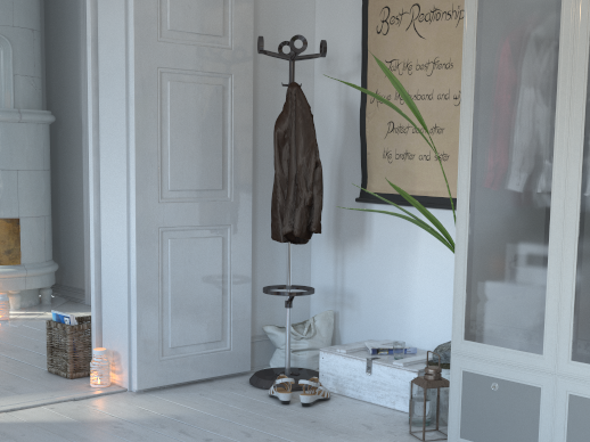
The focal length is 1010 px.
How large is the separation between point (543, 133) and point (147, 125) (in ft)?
8.87

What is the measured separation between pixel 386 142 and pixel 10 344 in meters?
2.49

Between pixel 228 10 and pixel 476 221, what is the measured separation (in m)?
2.18

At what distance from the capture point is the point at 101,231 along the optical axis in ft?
16.1

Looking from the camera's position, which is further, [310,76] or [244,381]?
[310,76]

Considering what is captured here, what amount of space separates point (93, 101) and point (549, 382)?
2.57m

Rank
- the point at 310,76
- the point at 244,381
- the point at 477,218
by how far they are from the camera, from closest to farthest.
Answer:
the point at 244,381 < the point at 310,76 < the point at 477,218

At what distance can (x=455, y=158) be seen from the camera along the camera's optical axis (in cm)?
466

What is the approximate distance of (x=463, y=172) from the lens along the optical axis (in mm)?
3715

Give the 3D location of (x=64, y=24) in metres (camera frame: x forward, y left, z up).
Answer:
(7.51, 1.62, 1.38)

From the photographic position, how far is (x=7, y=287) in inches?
274

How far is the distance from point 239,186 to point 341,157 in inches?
23.2

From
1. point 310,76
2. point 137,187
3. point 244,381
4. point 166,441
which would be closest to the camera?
point 166,441

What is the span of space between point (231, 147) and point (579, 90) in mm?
2071

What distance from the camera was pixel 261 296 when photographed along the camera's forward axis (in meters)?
5.27

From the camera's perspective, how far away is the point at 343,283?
5.29 m

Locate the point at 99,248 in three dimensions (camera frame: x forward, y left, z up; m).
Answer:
(4.95, 0.93, -0.14)

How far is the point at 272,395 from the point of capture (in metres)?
4.66

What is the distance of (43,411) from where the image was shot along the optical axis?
4407 mm

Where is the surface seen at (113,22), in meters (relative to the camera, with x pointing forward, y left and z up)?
(4.73, 0.81, 0.88)

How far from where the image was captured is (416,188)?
485 centimetres

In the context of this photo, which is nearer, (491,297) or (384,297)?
(384,297)
